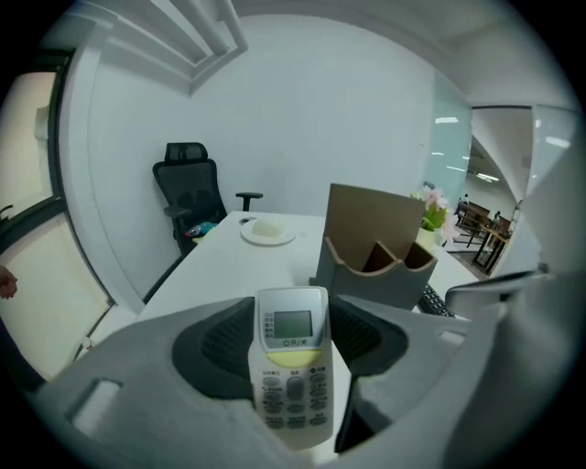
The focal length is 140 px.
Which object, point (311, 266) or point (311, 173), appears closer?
point (311, 266)

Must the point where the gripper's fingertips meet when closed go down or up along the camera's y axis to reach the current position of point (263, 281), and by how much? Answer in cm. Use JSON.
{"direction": "down", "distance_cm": 3.1}

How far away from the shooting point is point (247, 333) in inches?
2.81

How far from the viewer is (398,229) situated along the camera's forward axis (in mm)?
169

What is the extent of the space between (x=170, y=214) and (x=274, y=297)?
2.350 ft

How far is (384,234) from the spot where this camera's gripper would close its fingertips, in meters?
0.141

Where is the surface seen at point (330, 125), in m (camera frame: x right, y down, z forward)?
(0.304, -0.865, 0.947)

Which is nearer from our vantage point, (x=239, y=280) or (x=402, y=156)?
(x=239, y=280)

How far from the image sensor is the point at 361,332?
0.176 feet

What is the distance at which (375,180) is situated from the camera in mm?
1146

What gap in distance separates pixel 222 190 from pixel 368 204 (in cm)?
131.4

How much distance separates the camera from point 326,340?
0.072 m

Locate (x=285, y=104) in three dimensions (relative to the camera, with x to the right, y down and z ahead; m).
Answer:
(-0.060, -1.011, 0.871)

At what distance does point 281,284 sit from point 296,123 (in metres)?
1.199

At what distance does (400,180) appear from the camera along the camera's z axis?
1.137 metres

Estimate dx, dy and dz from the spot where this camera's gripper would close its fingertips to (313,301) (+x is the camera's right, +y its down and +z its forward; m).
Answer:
(0.006, -0.007, -0.025)

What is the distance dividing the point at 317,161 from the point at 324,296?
119.3 cm

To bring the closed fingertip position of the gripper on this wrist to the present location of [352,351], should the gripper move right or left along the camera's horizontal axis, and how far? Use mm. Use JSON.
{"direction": "right", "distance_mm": 24}

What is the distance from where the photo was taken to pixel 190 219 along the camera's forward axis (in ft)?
2.968

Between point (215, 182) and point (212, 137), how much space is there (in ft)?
1.327

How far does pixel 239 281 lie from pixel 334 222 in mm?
178

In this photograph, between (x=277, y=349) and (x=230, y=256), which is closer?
(x=277, y=349)

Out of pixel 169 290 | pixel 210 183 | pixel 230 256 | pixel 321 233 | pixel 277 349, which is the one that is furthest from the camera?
pixel 210 183

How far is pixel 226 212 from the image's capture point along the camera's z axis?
1.183 meters

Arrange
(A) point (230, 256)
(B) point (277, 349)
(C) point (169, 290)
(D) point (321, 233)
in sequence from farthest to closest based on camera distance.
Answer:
(D) point (321, 233), (A) point (230, 256), (C) point (169, 290), (B) point (277, 349)

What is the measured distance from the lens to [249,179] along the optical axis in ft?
3.748

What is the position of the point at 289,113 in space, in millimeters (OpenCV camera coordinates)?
(-24, -946, 902)
